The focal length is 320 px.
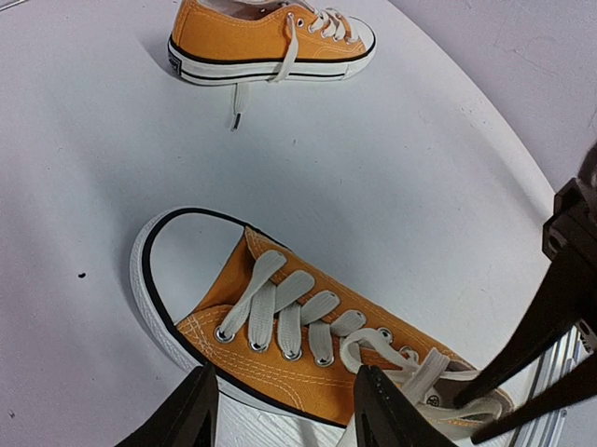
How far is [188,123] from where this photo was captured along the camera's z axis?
0.228m

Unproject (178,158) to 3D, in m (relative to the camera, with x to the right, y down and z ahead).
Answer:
(-0.079, -0.042, 0.212)

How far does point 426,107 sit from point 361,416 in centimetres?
39.4

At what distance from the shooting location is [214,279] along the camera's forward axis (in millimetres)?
144

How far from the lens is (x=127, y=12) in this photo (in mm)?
256

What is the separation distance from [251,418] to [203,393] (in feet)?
0.351

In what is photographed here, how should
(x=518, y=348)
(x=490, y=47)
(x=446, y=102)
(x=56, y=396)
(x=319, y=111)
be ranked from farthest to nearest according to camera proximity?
(x=490, y=47)
(x=446, y=102)
(x=319, y=111)
(x=56, y=396)
(x=518, y=348)

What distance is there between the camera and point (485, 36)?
470mm

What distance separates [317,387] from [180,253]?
0.096 m

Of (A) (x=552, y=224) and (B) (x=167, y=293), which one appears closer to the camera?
(A) (x=552, y=224)

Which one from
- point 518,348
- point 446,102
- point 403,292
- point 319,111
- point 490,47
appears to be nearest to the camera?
point 518,348

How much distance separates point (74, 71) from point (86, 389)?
0.792 feet

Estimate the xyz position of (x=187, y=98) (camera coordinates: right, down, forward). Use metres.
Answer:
(-0.084, -0.097, 0.237)

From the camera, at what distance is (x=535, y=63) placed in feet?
1.402

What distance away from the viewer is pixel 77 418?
0.400 ft

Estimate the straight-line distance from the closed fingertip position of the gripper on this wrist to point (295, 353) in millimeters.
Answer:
52

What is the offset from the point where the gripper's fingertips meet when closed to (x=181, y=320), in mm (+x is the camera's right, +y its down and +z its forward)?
(-51, -4, 43)

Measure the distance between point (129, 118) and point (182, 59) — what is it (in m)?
0.064

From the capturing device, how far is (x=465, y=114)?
0.429 m

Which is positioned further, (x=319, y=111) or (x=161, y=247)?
(x=319, y=111)

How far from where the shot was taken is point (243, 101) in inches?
10.15

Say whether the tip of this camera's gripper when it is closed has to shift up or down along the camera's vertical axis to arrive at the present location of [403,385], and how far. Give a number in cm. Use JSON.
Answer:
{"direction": "down", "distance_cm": 2.4}

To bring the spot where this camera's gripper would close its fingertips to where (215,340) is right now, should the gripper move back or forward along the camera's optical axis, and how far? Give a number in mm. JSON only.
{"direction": "forward", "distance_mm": 46}

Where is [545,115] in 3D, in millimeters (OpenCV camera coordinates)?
(501, -202, 463)

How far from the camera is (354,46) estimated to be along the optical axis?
0.999 ft

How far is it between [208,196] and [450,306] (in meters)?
0.224
